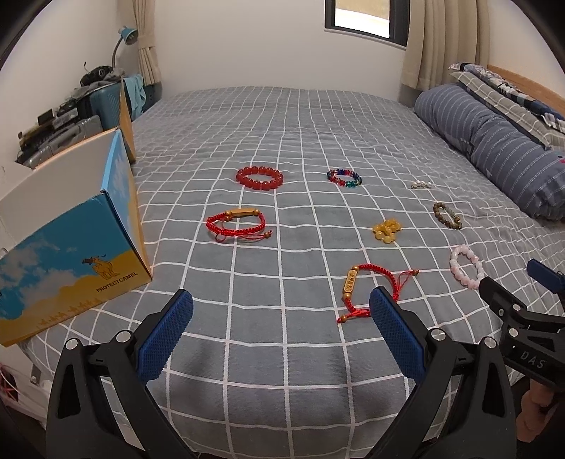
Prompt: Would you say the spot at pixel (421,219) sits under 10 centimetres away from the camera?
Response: No

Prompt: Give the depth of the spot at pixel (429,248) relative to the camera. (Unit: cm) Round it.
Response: Roughly 24 centimetres.

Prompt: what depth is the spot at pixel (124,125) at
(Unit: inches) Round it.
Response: Looks like 12 inches.

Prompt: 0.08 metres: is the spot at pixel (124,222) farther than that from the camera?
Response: Yes

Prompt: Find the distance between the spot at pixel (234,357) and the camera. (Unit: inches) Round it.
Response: Close to 6 inches.

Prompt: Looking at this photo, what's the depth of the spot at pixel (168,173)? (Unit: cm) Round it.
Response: The camera is 37 centimetres from the spot at pixel (168,173).

